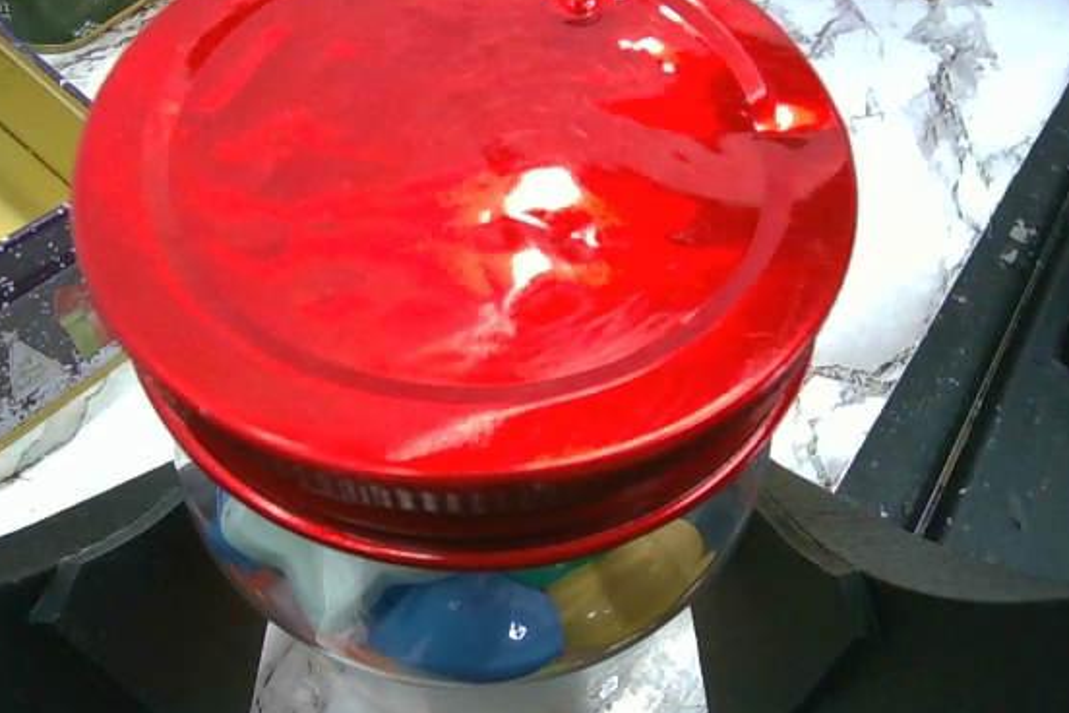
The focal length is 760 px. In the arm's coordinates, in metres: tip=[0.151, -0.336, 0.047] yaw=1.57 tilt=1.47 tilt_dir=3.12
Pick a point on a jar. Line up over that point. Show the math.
Jar: pixel (463, 198)
Going straight down, the gripper lands at: (481, 421)
Offset right in the image ~ -0.016 m
Offset up in the image ~ -0.028 m, ignoring height (the point only appears above the landing spot because of the viewpoint)
Image right, in the arm's axes = (cos(yaw), sin(yaw)) = (cos(1.57), sin(1.57)) = (0.001, 1.000)
Image up, in the arm's axes = (-sin(yaw), cos(yaw)) = (-1.000, 0.001)
Move = offset right * image right + offset up * image up = -0.016 * (0.001, 1.000) + (-0.028) * (-1.000, 0.001) = (0.028, -0.016) m
Target = tip + move = (0.151, -0.336) + (0.028, -0.016) = (0.179, -0.352) m
Length of the move = sqrt(0.028**2 + (-0.016)**2) = 0.032 m
Lined up before moving (within 0.02 m)? 0.032 >= 0.02, so no
